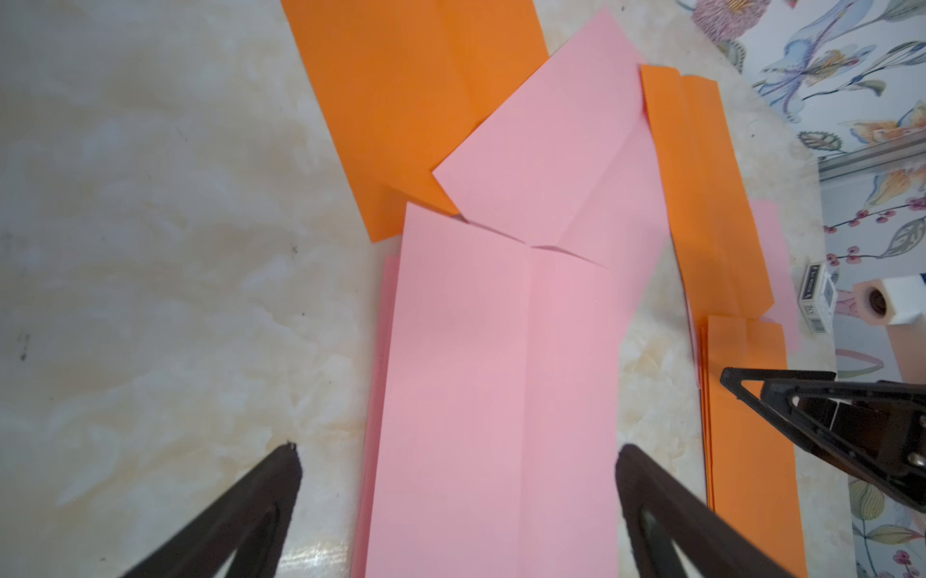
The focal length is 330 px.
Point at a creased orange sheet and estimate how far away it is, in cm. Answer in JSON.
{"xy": [757, 502], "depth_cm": 36.4}
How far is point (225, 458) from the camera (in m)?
0.149
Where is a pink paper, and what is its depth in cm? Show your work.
Position in the image: (783, 314)
Edges: (769, 201), (782, 326)
Apparent size = √((782 - 769)² + (326 - 201)²) = 126 px
Actual size ≈ 17.6 cm
Depth = focal length · actual size / apparent size = 330 · 17.6 / 126 = 46.1 cm
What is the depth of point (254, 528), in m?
0.077
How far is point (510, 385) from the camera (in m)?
0.223
